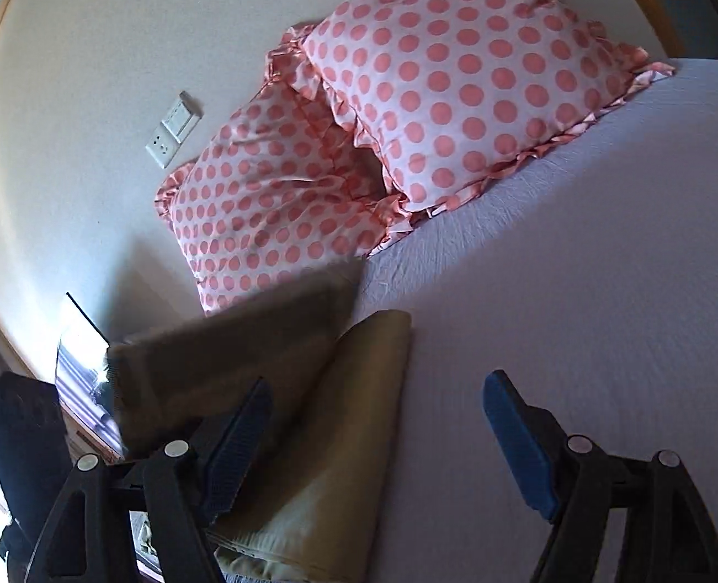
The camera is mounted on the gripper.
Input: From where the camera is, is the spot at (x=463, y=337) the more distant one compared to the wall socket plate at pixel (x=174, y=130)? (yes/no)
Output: No.
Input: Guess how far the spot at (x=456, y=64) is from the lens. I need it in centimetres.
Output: Approx. 32.5 cm.
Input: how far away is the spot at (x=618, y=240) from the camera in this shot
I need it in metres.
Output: Approx. 0.161 m.
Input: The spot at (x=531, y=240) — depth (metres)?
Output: Approx. 0.234 m.
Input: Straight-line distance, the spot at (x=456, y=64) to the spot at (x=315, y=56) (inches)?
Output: Approx. 9.6 in.
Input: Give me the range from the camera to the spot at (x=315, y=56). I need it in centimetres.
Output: Approx. 44.4 cm.
